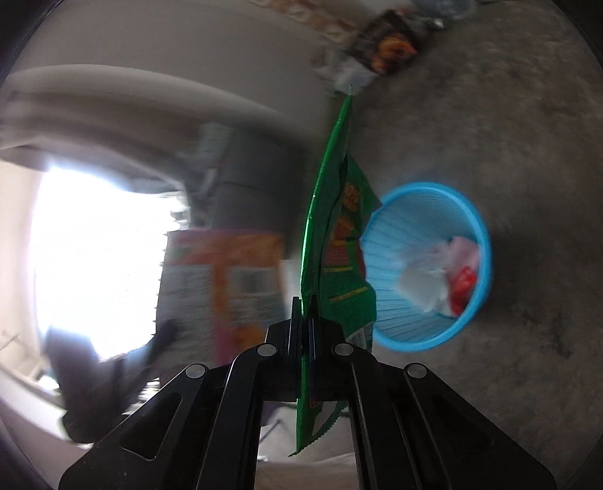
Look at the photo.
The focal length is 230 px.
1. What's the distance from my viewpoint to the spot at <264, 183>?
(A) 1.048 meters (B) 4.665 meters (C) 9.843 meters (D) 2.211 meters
(A) 1.048 meters
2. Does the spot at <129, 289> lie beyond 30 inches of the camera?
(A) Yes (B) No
(A) Yes
